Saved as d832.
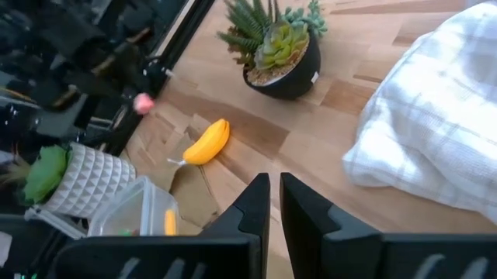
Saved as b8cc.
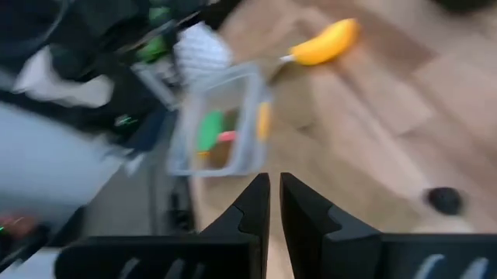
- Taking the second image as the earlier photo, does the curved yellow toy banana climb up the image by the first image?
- No.
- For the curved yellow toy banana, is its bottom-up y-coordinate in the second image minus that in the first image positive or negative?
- Positive.
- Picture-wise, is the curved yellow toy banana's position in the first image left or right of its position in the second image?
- Left.
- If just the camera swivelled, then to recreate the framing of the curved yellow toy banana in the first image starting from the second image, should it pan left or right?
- Right.
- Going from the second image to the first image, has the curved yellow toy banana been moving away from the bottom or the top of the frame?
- The top.
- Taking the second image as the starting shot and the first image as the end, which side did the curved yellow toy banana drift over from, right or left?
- Right.
